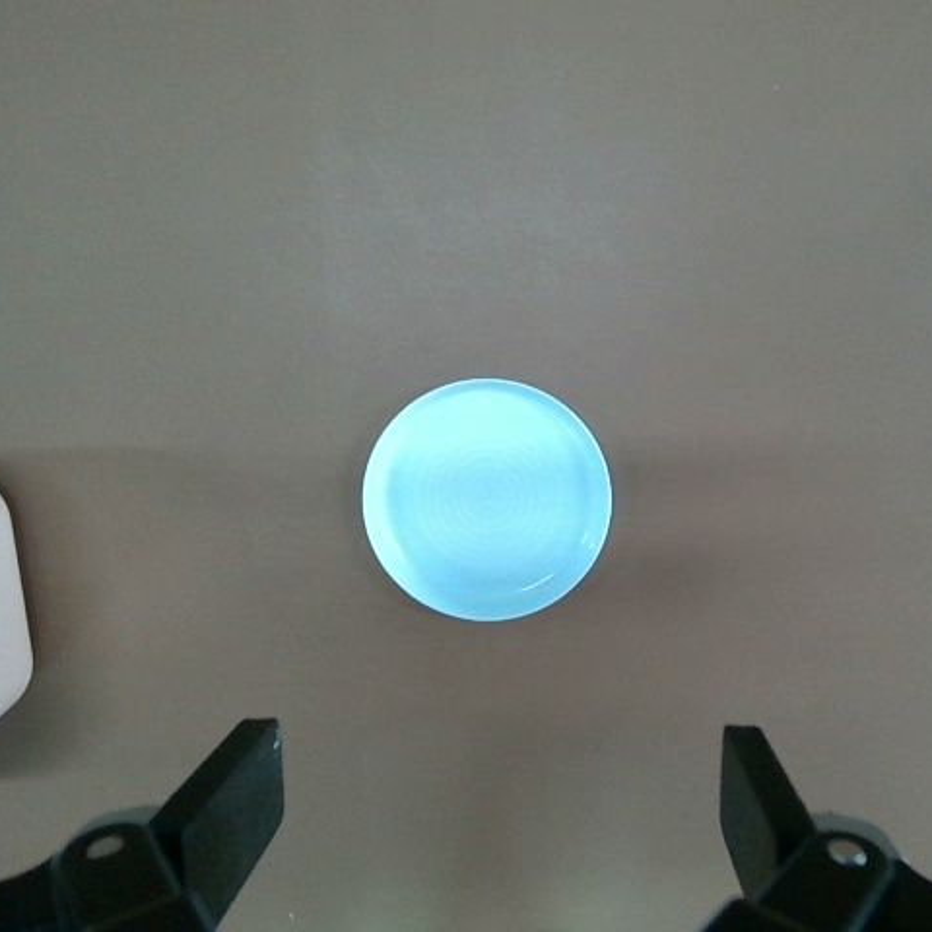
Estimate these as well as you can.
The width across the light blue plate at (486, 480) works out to 184mm.
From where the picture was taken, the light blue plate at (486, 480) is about 572mm away.
